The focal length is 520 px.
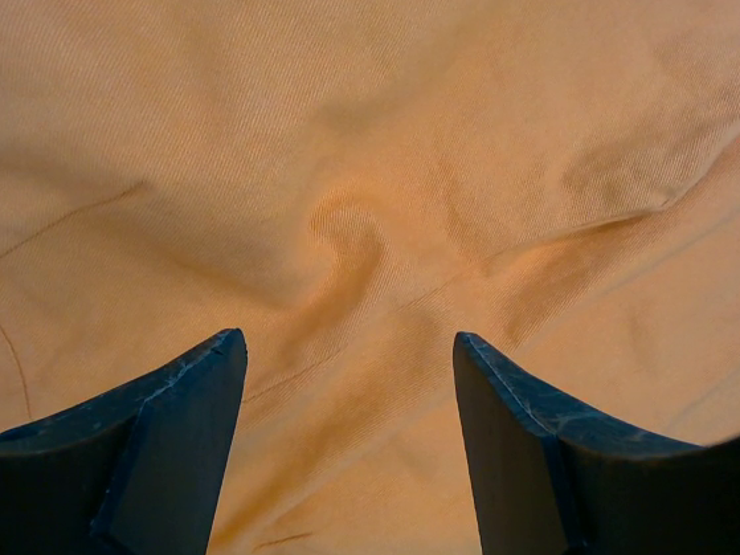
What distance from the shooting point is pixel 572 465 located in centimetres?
6.5

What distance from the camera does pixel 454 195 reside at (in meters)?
0.272

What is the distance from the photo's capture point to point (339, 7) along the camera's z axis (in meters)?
0.206

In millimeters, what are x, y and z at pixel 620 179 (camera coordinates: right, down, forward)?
(141, -55, 294)

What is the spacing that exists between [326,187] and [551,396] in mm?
165

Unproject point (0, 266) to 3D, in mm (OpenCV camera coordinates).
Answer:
(-163, -5, 225)

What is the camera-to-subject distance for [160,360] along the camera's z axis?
0.808 ft

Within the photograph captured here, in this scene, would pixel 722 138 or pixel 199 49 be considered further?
pixel 722 138

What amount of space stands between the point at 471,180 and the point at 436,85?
0.051m

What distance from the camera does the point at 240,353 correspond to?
15.1 centimetres

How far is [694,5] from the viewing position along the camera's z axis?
0.925 feet

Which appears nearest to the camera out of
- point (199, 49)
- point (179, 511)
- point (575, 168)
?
point (179, 511)

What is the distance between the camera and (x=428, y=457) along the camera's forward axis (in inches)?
11.98

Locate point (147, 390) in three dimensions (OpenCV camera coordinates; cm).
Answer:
(-4.2, 2.1, 9.8)

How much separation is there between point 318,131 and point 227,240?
61mm

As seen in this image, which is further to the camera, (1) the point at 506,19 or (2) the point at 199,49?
(1) the point at 506,19

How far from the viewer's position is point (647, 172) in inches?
11.67

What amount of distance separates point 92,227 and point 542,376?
25.3 centimetres

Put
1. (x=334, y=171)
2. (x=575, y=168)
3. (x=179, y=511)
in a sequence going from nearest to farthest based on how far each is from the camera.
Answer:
(x=179, y=511), (x=334, y=171), (x=575, y=168)

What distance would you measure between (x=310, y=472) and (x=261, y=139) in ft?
0.576

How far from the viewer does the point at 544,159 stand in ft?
0.921

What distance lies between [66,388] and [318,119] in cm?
17.1

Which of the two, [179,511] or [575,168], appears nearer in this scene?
[179,511]
